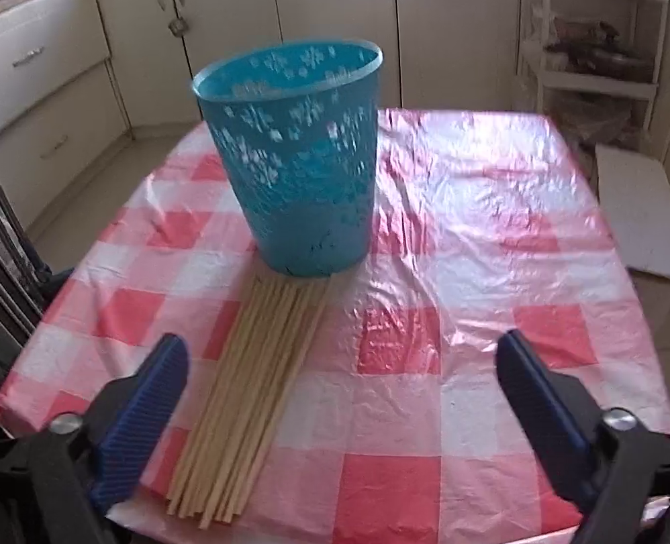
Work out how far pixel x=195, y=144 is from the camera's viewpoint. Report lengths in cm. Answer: approx. 53.2cm
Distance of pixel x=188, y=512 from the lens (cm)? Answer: approx. 21.5cm
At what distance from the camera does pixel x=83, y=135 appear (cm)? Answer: approx. 123.2cm
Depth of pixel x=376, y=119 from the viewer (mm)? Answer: approx. 272mm
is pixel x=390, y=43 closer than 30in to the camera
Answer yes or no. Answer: no
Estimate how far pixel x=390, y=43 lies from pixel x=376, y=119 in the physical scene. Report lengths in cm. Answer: approx. 104.1cm
